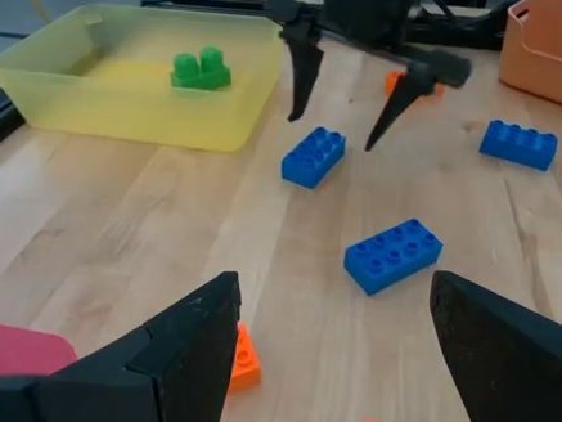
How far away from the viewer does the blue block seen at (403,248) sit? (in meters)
0.294 m
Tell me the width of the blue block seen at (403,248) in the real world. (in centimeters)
3.4 cm
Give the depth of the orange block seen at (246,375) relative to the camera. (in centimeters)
23.2 cm
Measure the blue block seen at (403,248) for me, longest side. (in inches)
2.6 in
